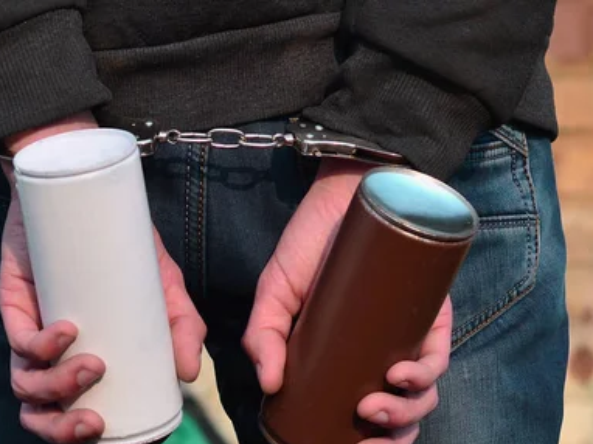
| the sweatshirt cuff near (404, 112) distance to camera | 91.1 centimetres |
| the brown spray can distance from viewpoint | 85.5 centimetres |
| depth of the spot at (401, 45) | 90.3 centimetres |
| camera depth of the spot at (100, 218) | 85.0 centimetres |
| the spot at (249, 59) depth estimate | 94.4 centimetres |
| the spot at (137, 76) z-depth | 94.5 centimetres |
